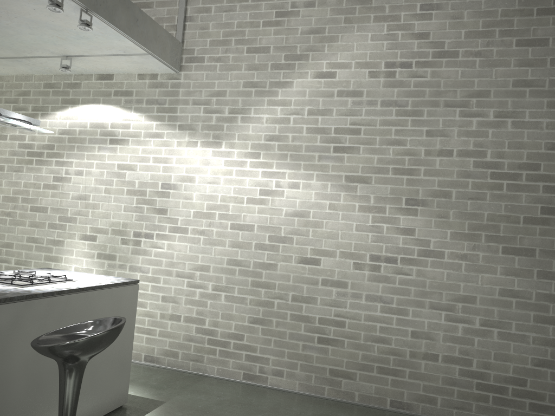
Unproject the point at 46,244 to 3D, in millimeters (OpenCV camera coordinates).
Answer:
(-2549, 403, 5300)

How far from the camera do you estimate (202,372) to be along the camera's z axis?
4.67m

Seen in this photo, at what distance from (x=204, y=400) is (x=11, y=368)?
5.78ft

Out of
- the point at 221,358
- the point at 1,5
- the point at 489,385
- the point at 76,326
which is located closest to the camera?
the point at 76,326

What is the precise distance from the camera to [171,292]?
4.82 meters

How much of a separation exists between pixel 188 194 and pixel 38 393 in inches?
94.6

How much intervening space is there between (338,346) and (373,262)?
817 millimetres

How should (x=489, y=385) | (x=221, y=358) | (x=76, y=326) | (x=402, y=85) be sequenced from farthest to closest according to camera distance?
(x=221, y=358)
(x=402, y=85)
(x=489, y=385)
(x=76, y=326)

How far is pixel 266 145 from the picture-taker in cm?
464

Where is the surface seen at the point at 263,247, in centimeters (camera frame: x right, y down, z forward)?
(-13, 38, 458)

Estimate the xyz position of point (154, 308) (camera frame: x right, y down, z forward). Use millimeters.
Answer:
(-1242, 1017, 4863)

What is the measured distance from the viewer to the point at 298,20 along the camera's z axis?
463 cm

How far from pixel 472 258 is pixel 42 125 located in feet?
15.4

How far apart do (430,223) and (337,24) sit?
204 cm

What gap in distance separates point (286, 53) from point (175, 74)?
1197 millimetres

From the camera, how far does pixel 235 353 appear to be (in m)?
4.58

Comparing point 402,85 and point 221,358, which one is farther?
point 221,358

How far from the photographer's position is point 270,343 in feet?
14.7

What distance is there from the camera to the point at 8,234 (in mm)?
5461

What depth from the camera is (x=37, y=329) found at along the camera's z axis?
2807 mm

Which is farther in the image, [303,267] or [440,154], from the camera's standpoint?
[303,267]

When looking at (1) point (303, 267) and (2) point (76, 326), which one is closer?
(2) point (76, 326)

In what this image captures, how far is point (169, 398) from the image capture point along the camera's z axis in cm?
398
